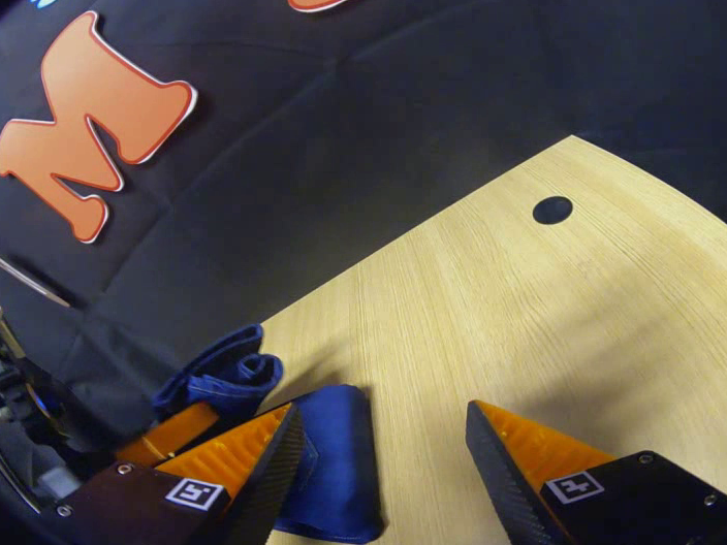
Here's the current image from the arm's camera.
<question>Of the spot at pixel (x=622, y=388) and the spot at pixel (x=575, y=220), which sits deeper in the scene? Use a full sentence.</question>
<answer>Between the spot at pixel (x=622, y=388) and the spot at pixel (x=575, y=220), the object deeper in the scene is the spot at pixel (x=575, y=220).</answer>
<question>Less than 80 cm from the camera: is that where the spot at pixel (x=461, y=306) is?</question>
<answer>Yep</answer>
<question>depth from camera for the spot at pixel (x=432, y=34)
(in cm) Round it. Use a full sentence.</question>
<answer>In this image, the depth of the spot at pixel (x=432, y=34) is roughly 28 cm.</answer>
